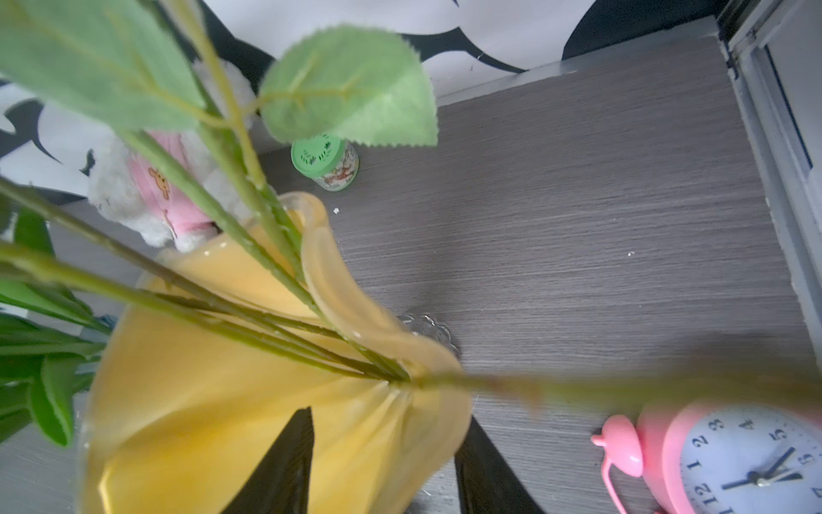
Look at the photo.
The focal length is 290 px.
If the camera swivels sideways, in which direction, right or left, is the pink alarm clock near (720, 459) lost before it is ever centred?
left

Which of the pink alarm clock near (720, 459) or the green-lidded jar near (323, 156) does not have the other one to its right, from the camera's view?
the pink alarm clock

